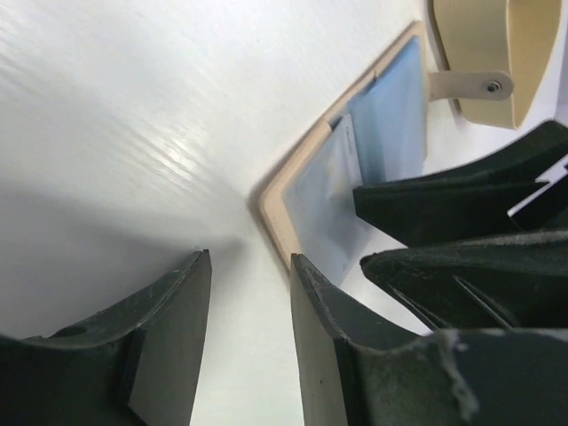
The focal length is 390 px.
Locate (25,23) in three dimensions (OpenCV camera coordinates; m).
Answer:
(-0.060, -0.044, 0.085)

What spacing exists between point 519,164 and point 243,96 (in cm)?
15.6

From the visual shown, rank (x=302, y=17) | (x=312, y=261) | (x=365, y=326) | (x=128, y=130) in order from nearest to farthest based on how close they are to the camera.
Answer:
(x=365, y=326) < (x=128, y=130) < (x=302, y=17) < (x=312, y=261)

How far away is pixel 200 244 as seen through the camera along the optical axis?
148 millimetres

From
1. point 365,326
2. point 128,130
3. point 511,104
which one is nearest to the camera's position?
point 365,326

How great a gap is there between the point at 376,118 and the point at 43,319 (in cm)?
18.5

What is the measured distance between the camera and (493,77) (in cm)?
23.9

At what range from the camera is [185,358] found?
10.3cm

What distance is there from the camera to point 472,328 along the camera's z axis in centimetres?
17.7

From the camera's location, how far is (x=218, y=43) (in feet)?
0.420

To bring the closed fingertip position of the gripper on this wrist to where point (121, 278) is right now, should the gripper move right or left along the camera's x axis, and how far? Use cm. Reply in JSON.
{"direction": "left", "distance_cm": 4.1}

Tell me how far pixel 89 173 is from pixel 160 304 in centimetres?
4.6

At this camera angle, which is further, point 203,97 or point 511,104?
point 511,104

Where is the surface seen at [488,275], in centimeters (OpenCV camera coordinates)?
(8.4, 2.6, 16.2)

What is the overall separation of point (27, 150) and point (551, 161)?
0.774ft

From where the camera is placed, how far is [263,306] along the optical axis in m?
0.195

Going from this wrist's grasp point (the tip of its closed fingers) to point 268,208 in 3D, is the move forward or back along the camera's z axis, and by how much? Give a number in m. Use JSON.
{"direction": "forward", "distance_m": 0.020}

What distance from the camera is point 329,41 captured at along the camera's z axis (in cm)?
17.3

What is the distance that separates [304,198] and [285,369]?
112 millimetres

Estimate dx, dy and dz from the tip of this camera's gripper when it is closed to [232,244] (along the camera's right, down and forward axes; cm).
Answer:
(-0.9, -0.5, 1.5)

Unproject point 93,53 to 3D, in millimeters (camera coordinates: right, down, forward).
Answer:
(-50, -42, 99)

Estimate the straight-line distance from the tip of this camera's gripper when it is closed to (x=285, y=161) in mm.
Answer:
51

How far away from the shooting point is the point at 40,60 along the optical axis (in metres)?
0.090

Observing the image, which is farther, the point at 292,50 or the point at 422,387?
the point at 292,50

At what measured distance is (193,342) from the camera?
0.374 ft

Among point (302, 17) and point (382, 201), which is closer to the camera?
point (302, 17)
